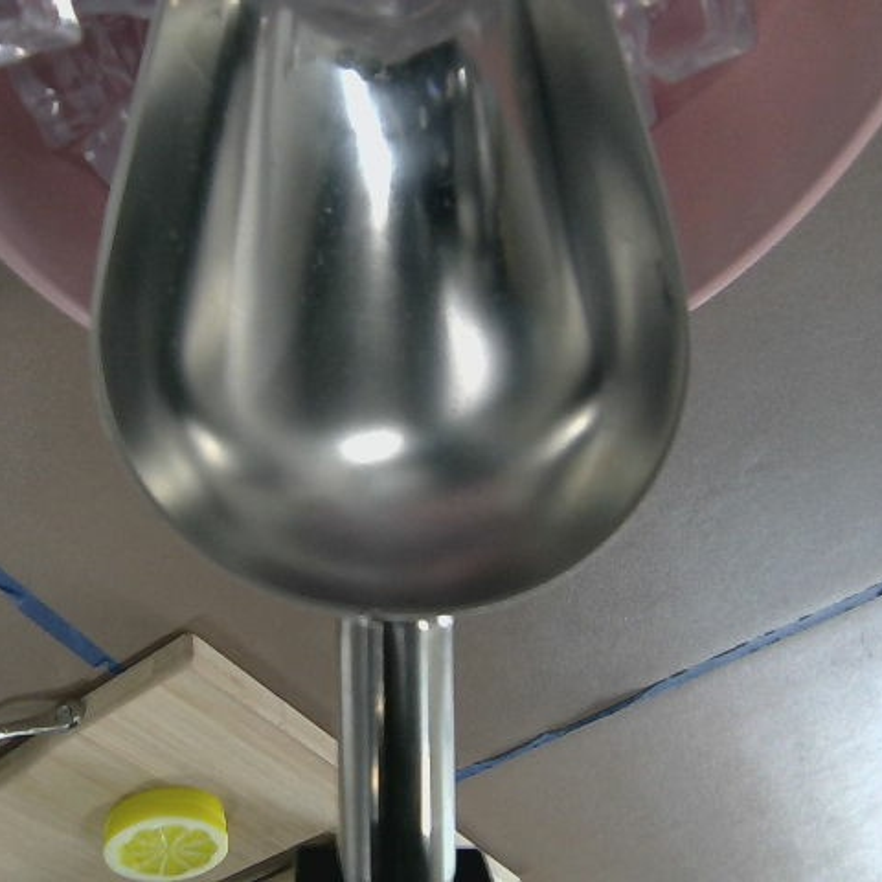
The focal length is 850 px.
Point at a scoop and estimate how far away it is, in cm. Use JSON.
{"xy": [392, 313], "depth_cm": 12.2}
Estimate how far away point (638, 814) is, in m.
0.524
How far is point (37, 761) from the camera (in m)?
0.383
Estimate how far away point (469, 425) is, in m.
0.124
